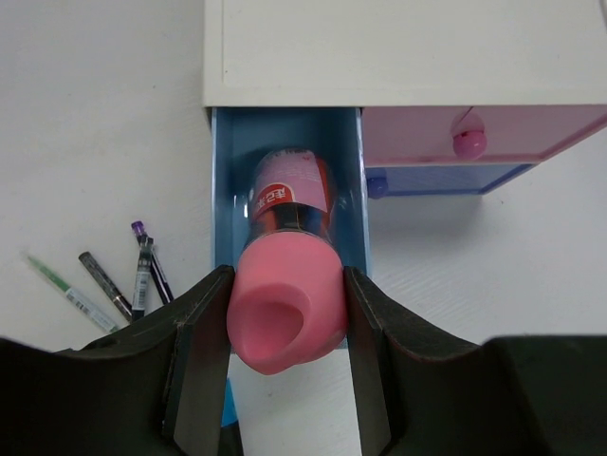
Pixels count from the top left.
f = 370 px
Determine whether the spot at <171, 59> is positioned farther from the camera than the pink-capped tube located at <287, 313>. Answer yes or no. yes
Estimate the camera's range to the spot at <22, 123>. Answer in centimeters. 32.9 cm, roughly.
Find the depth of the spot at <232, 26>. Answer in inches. 7.3 in, roughly.
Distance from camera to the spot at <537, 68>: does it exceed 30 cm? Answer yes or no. no
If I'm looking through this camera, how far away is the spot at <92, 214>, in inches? Close to 12.4 in.
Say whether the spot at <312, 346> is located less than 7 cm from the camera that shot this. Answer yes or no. no
